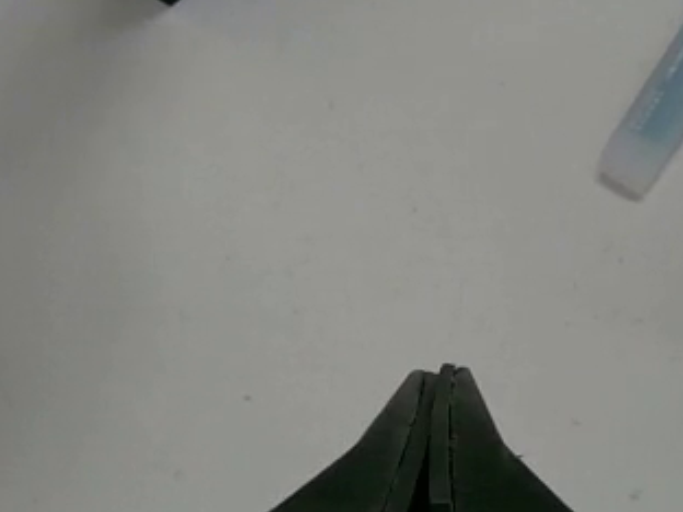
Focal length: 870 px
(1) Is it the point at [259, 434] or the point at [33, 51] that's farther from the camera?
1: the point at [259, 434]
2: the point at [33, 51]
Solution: 2: the point at [33, 51]
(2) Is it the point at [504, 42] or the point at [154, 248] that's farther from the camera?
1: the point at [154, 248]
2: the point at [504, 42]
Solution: 1: the point at [154, 248]
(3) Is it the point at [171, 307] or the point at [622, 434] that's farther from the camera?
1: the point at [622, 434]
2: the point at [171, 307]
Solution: 2: the point at [171, 307]
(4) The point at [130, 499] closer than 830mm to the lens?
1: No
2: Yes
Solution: 2: Yes
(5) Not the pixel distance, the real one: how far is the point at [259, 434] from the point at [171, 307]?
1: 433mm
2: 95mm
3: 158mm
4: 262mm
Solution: 2: 95mm
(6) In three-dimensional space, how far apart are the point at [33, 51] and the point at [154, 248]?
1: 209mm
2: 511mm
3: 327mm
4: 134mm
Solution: 1: 209mm
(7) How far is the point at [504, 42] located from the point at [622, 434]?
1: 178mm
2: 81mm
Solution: 1: 178mm
